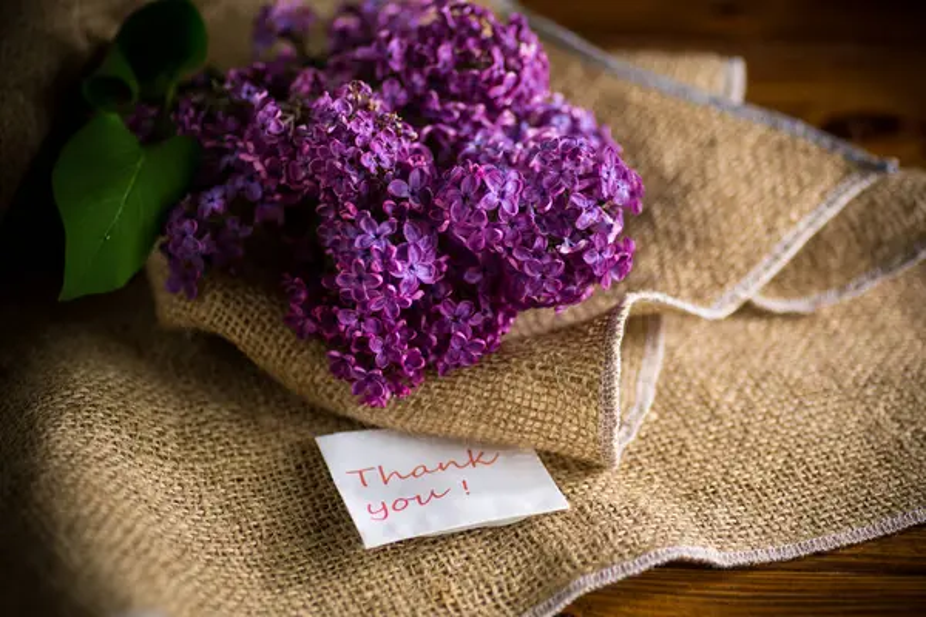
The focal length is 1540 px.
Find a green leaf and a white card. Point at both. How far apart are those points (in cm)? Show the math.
Green leaf: pixel (114, 201), depth ≈ 55.4 cm
White card: pixel (434, 483), depth ≈ 54.4 cm
Offset across the image ≈ 15.2 cm
Depth offset = 55.4 − 54.4 = 1.0 cm
Distance = √(offset across the image² + depth offset²) = √(15.2² + 1.0²) = 15.2 cm
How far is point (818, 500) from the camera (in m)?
0.545
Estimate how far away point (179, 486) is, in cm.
53.6
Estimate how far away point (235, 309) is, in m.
0.569
